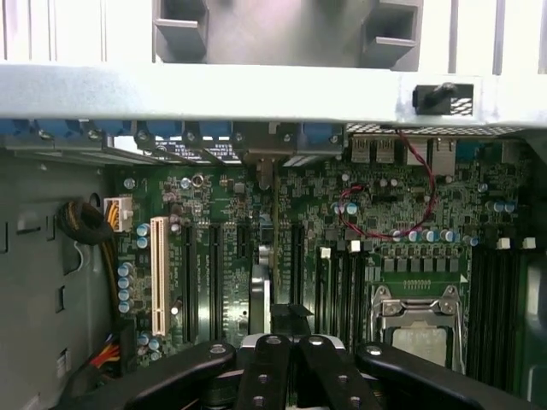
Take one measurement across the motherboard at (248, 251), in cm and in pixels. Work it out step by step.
Real size ≈ 27.3 cm
Edges: (119, 249), (473, 256)
Apparent size = sqrt((473 - 119)^2 + (256 - 249)^2) = 354 px
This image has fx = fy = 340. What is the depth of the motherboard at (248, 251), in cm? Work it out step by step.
Depth = focal length * real size / apparent size = 340 * 27.3 / 354 = 26.2 cm
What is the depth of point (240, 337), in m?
0.259
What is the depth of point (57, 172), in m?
0.189
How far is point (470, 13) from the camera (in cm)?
27.7
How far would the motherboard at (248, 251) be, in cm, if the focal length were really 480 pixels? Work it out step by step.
Depth = focal length * real size / apparent size = 480 * 27.3 / 354 = 37.0 cm
